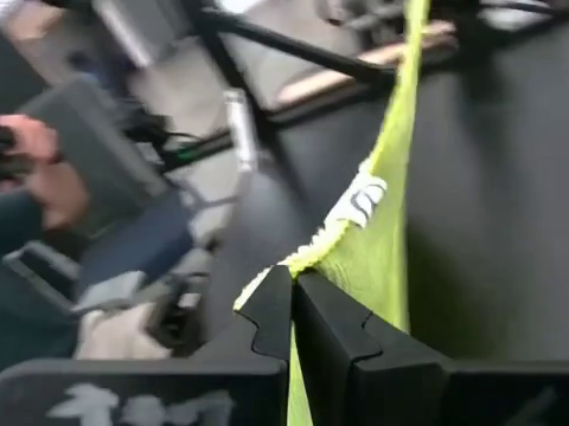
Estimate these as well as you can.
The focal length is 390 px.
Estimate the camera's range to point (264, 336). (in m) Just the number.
0.065

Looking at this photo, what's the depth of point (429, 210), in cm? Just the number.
38.8

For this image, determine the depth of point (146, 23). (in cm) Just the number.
402.7

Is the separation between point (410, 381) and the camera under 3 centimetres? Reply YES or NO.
NO

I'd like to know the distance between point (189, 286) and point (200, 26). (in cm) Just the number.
40.5

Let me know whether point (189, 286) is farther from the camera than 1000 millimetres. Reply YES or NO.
NO

